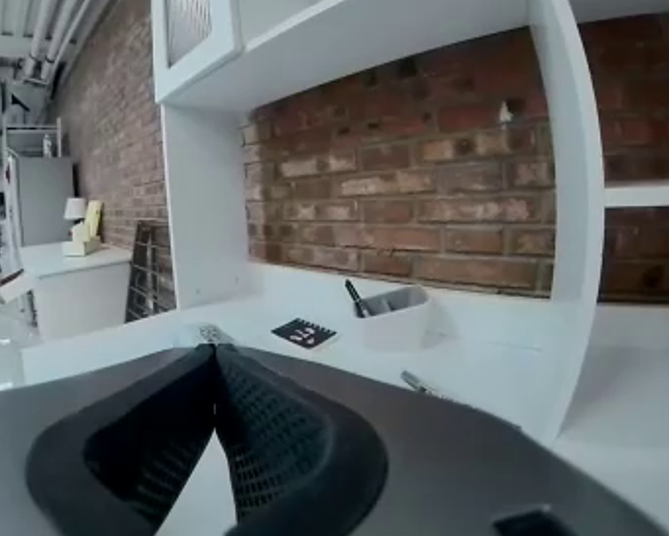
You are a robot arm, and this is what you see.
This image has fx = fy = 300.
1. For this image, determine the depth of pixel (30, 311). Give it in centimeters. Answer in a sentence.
Seen from the camera, pixel (30, 311) lies at a depth of 170.0 cm.
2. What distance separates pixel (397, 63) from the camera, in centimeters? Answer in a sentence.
Looking through the camera, pixel (397, 63) is about 56.9 cm away.
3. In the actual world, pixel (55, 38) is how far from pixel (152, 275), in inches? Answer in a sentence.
The estimated distance from pixel (152, 275) to pixel (55, 38) is 88.4 in.
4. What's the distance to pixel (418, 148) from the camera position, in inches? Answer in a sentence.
In camera coordinates, pixel (418, 148) has a depth of 23.9 in.
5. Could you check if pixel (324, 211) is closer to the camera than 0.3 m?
no
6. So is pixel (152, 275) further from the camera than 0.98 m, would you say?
yes
